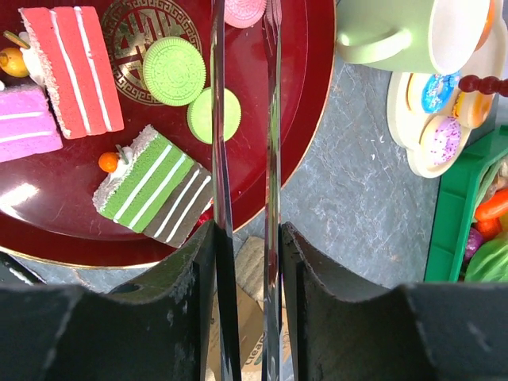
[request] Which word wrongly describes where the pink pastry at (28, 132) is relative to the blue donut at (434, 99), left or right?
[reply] Right.
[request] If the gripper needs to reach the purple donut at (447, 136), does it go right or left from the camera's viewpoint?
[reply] Right.
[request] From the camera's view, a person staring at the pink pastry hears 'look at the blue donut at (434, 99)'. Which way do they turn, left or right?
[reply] Right.
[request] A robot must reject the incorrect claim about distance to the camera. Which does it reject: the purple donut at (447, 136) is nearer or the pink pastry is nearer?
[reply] The purple donut is nearer.
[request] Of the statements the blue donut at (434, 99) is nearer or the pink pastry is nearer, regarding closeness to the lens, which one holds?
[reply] The pink pastry is nearer.
